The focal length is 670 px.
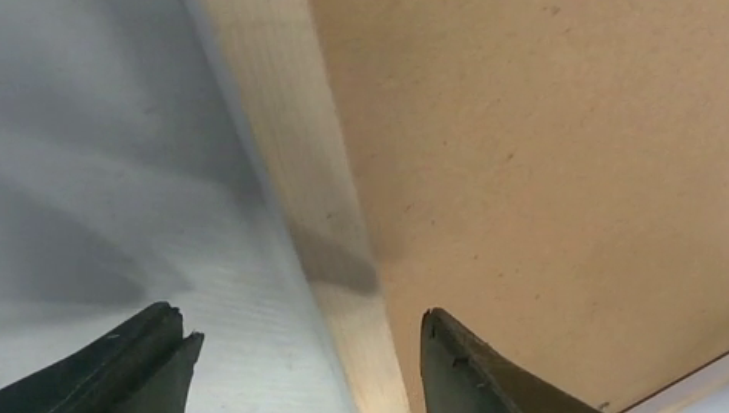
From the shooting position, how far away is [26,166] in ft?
0.380

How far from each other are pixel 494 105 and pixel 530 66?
1.1cm

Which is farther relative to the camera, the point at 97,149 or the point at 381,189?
the point at 381,189

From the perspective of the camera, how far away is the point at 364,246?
0.537 feet

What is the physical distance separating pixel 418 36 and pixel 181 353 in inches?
3.23

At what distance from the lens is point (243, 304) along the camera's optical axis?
0.165 metres

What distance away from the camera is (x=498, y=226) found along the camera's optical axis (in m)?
0.185

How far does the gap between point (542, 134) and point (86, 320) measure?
0.388ft

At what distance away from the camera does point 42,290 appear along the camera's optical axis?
0.134 m

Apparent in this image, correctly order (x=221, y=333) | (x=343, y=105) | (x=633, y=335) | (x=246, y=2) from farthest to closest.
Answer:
1. (x=633, y=335)
2. (x=221, y=333)
3. (x=343, y=105)
4. (x=246, y=2)

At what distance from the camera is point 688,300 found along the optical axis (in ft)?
0.888

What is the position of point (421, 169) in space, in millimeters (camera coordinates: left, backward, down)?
(-13, -158, -9)

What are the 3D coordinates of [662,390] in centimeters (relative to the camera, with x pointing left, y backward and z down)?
(-14.3, -32.3, 8.9)

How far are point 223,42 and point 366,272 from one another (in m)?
0.075

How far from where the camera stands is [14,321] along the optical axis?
0.446ft

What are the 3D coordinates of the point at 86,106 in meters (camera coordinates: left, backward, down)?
(0.049, -0.114, -0.017)

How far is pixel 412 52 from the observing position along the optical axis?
0.451ft

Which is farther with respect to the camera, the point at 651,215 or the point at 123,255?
the point at 651,215

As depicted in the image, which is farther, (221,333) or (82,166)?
(221,333)

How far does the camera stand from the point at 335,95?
13.4cm

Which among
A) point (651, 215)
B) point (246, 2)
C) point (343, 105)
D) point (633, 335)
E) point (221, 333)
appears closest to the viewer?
point (246, 2)

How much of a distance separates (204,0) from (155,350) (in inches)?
2.45

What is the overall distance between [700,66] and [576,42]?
0.048 m
